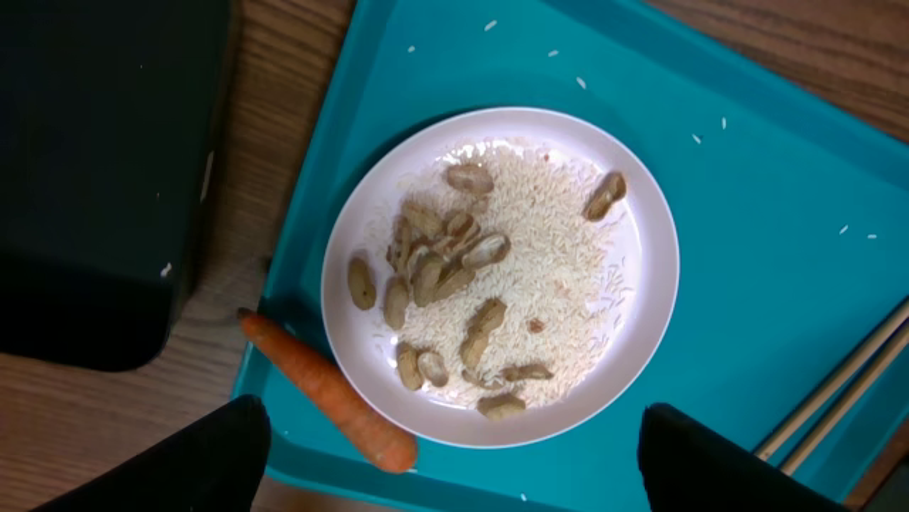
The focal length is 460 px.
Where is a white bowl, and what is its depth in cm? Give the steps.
Location: (452, 425)
Edge pixels: (323, 278), (678, 278)
Span in pixels = 678 - 323 = 355 px
Real span ~ 18.4 cm
Depth = focal length * real span / span in pixels = 460 * 18.4 / 355 = 23.8 cm
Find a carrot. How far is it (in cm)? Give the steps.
Location: (387, 445)
Edge pixels: (238, 311), (410, 466)
Span in pixels = sqrt((410 - 238)**2 + (466 - 311)**2) = 232 px
Real span ~ 12.3 cm
Depth = focal length * real span / span in pixels = 460 * 12.3 / 232 = 24.4 cm
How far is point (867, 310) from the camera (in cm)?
29.4
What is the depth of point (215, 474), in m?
0.07
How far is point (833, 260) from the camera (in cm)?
27.9
